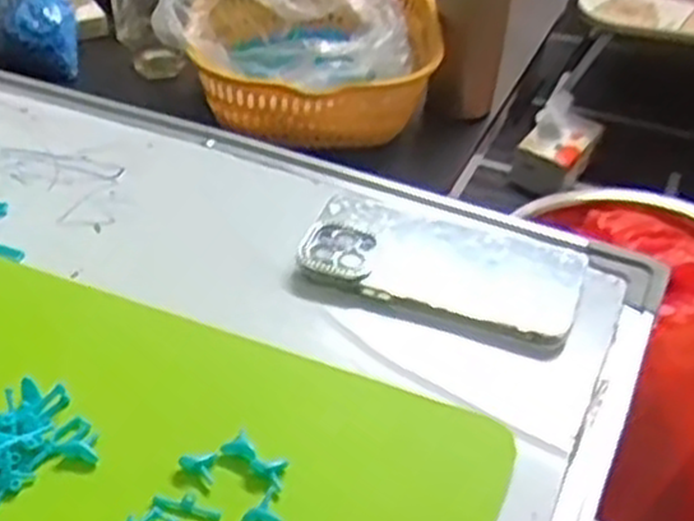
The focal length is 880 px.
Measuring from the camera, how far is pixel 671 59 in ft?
4.72

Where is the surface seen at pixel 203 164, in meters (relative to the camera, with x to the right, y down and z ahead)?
(-0.099, -0.064, 0.611)

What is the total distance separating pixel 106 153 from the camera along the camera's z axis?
611 mm

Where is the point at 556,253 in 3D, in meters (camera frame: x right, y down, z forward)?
(0.124, -0.002, 0.550)

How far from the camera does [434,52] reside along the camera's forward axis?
78.2cm

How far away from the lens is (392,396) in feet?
1.52

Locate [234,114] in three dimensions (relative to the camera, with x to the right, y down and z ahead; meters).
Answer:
(-0.097, -0.121, 0.764)

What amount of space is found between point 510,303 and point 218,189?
0.684ft

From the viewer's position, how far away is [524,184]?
4.631ft

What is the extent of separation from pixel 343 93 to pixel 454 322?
0.945 ft

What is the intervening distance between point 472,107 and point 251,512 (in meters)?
0.57

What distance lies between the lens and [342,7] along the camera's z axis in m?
0.85

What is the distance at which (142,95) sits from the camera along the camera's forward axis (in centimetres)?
90.3

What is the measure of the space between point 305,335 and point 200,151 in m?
0.19

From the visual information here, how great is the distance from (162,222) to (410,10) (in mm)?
401

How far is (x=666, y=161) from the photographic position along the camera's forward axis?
5.024 ft

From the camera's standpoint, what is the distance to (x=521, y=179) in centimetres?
141.4

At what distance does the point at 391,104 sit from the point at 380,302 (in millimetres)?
287
